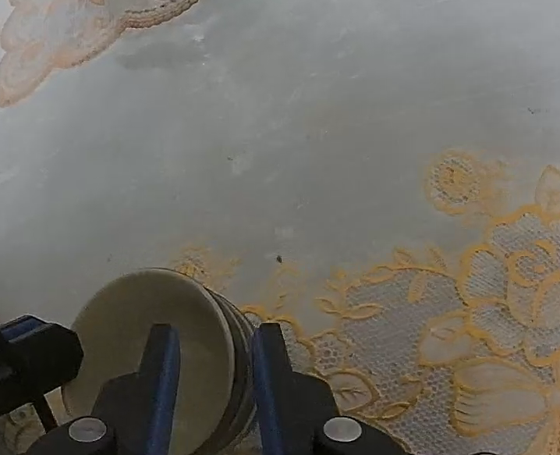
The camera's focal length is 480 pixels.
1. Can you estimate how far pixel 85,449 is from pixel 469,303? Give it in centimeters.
14 cm
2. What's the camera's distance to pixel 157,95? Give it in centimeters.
24 cm
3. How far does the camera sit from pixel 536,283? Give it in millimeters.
155 mm
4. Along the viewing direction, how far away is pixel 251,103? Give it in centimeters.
22 cm
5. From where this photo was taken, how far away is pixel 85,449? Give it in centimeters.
7 cm
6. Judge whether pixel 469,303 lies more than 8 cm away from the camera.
Yes
